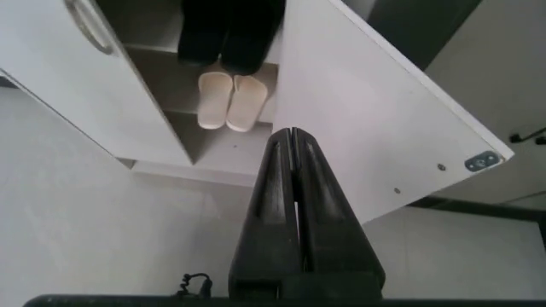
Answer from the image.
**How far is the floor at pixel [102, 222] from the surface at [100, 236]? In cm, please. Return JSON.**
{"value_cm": 5.1}

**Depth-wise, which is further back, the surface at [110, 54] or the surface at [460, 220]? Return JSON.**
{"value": "surface at [460, 220]"}

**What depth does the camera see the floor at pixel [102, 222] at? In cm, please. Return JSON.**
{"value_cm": 101.9}

